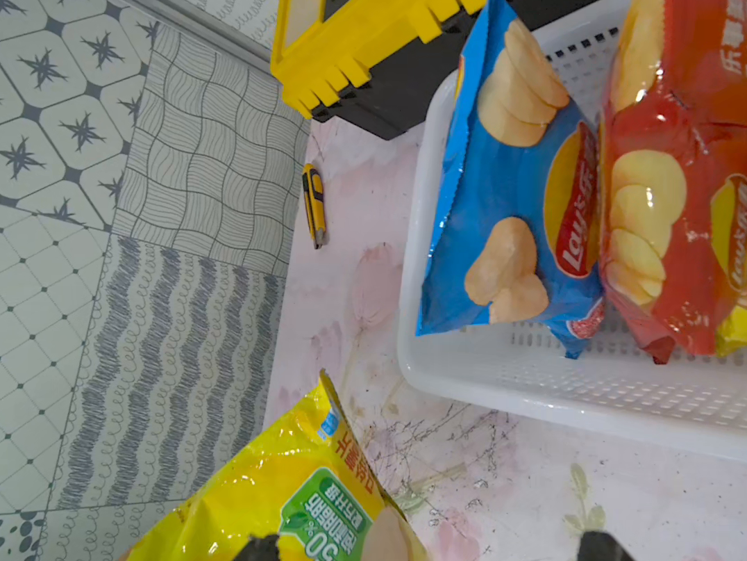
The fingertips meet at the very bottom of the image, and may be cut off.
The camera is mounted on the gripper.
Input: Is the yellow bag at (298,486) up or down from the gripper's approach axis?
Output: In the tool frame, pointing straight at the yellow bag at (298,486) requires the gripper to move down.
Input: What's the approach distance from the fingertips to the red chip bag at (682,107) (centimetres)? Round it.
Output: 13 centimetres from the fingertips.
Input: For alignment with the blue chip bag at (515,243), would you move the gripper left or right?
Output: Right, judging by the image.
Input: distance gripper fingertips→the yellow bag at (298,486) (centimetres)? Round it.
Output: The fingertips are 13 centimetres from the yellow bag at (298,486).
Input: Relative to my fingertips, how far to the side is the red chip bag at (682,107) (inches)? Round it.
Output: Close to 4 inches right.
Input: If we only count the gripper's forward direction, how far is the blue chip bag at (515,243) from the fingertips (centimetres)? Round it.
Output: 17 centimetres in the pointing direction.
